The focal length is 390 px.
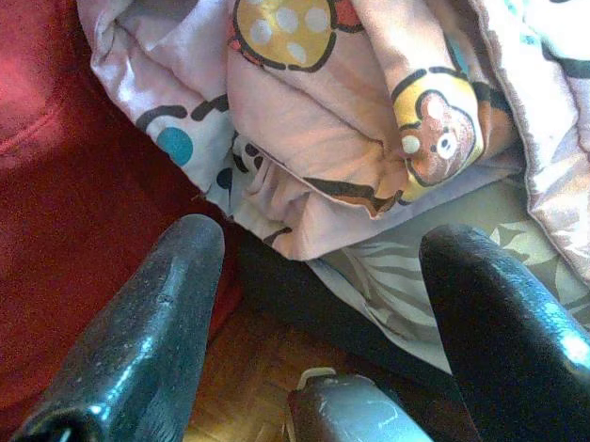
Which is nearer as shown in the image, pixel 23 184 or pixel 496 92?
pixel 496 92

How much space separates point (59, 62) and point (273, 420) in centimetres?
51.8

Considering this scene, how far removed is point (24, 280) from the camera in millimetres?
314

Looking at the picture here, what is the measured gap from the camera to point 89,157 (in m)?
0.310

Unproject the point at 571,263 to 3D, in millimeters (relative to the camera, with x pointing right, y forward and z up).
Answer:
(187, 255, -29)

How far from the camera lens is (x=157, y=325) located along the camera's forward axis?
6.0cm

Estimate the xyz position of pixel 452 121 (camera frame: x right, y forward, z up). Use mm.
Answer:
(80, 194, 51)

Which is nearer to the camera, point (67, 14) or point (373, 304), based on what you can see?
point (67, 14)

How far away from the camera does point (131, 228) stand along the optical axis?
407 millimetres

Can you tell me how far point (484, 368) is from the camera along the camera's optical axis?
0.242 feet

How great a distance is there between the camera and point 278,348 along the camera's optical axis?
0.607m

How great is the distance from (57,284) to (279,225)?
0.214 meters

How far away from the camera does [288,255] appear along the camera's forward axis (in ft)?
0.965

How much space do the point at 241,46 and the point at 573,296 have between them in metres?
0.282

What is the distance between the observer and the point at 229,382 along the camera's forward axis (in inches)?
22.78

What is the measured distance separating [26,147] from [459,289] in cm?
28.1

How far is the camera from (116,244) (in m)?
0.396

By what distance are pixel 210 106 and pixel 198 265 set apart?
0.205 metres

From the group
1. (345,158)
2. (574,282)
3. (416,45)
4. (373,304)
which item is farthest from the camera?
(373,304)

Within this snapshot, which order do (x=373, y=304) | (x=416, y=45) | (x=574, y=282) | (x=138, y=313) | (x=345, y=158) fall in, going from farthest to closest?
(x=373, y=304) → (x=574, y=282) → (x=345, y=158) → (x=416, y=45) → (x=138, y=313)

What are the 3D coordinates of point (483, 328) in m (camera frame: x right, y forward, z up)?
(0.037, 0.074, -0.021)

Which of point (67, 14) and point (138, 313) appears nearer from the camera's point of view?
point (138, 313)

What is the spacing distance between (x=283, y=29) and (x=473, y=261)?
198mm
